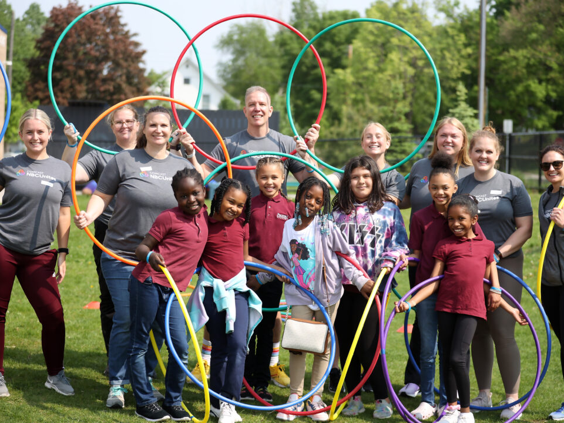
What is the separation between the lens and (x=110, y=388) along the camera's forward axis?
517cm

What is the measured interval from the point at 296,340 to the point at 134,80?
36476 millimetres

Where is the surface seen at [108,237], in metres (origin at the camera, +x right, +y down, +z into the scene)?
(-1.37, 0.21, 5.13)

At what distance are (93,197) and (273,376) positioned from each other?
7.84 feet

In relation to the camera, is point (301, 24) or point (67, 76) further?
point (301, 24)

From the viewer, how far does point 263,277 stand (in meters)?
5.33

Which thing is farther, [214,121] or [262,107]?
[214,121]

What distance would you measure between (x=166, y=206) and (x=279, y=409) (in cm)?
177

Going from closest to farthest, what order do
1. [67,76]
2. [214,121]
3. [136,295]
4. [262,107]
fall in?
[136,295]
[262,107]
[214,121]
[67,76]

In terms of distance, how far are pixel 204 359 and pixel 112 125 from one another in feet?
7.52

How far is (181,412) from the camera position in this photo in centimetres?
485

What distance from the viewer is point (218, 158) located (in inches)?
235

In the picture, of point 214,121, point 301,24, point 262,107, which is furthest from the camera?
point 301,24

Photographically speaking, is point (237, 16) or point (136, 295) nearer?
point (136, 295)

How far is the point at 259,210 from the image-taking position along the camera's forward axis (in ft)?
17.6

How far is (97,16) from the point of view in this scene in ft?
120

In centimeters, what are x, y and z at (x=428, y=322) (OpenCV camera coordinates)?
(113, 86, 497)

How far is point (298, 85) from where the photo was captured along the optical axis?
54.2 m

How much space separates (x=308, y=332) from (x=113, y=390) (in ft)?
5.37

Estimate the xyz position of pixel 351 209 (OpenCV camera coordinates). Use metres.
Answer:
(0.54, -0.02, 5.08)

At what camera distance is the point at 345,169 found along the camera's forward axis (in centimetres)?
519

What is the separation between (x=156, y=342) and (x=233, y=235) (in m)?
1.17

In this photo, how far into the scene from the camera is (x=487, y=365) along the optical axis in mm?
5288
